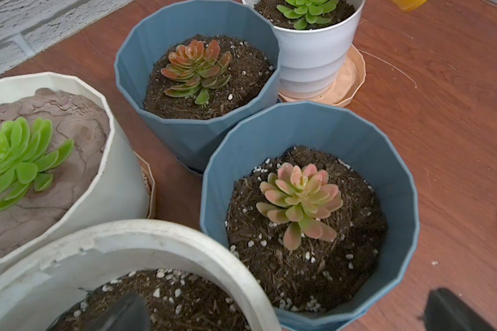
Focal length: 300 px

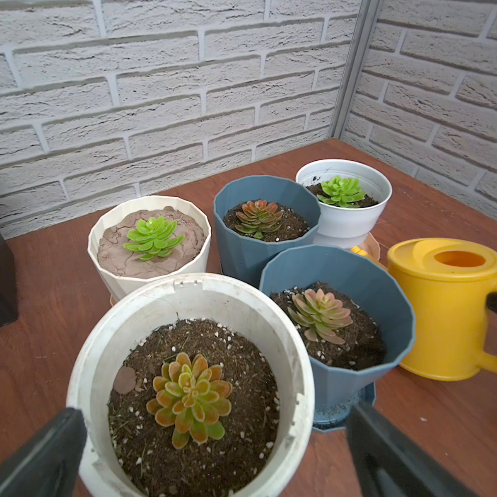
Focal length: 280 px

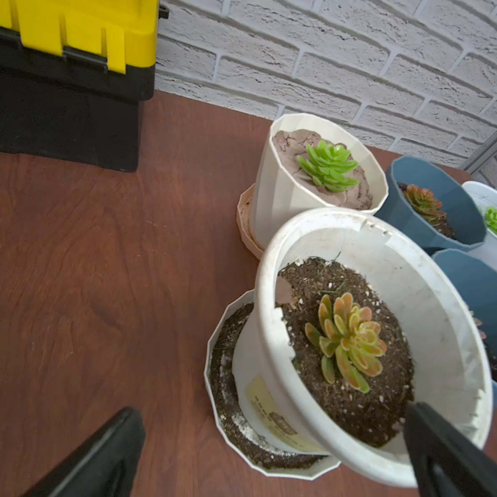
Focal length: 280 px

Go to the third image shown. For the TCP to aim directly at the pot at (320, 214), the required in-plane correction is 3.2 cm to the right and 2.1 cm up.
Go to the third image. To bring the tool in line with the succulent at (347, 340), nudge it right.
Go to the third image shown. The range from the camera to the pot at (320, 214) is 20.5 cm.
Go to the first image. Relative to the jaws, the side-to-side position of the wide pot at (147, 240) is 7.5 cm to the left.
